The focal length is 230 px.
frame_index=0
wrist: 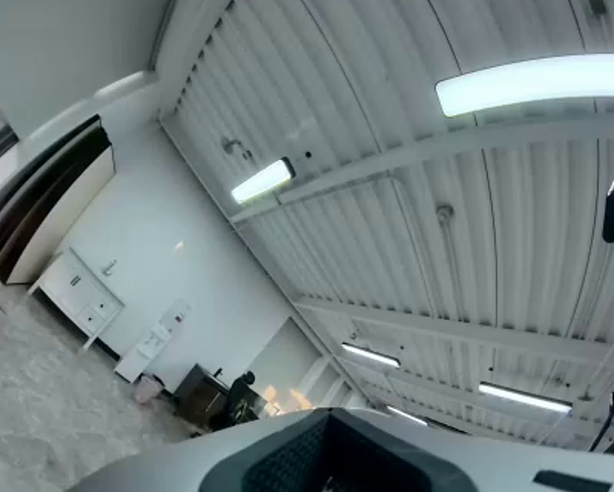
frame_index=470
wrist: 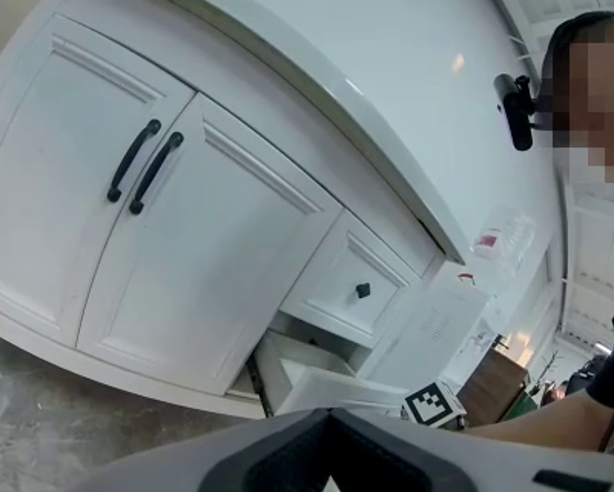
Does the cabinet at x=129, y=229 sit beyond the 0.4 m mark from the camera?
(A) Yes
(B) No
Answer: (B)
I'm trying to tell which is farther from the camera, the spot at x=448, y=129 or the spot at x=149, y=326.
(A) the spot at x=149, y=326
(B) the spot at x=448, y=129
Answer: (B)
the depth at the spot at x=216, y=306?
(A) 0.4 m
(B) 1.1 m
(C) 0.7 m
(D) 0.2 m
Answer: (A)
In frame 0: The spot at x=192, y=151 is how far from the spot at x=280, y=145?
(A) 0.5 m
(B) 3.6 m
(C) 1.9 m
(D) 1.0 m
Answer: (C)
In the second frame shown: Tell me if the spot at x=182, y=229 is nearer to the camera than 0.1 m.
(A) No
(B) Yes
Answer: (A)
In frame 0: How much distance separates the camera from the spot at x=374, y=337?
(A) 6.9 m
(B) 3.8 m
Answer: (B)
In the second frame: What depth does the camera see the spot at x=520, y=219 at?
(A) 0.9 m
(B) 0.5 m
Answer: (A)
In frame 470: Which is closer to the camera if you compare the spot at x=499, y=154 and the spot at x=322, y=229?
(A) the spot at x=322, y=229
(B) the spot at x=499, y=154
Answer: (A)
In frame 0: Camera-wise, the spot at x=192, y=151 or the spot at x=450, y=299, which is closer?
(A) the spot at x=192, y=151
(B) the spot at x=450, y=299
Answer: (B)
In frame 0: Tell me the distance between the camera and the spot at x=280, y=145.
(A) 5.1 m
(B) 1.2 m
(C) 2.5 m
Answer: (C)
